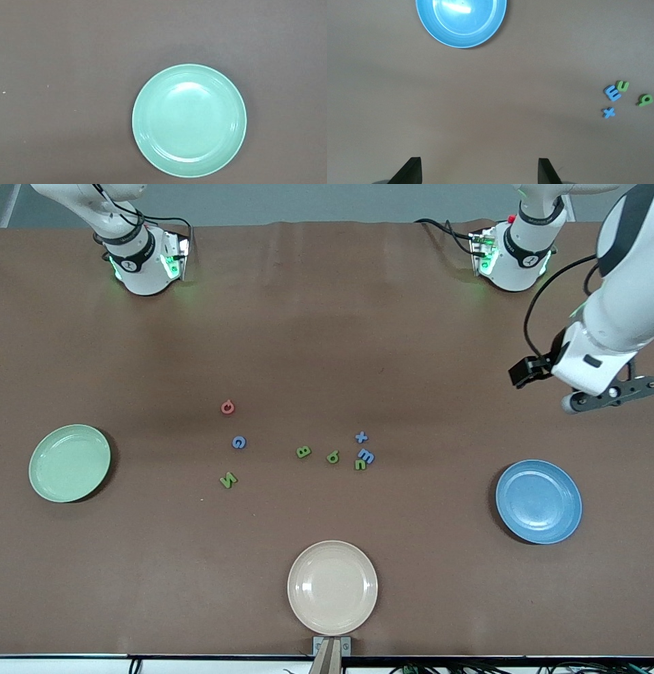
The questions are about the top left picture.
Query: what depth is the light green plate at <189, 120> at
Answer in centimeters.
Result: 65.5 centimeters
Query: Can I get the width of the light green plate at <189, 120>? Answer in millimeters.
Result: 201 millimeters
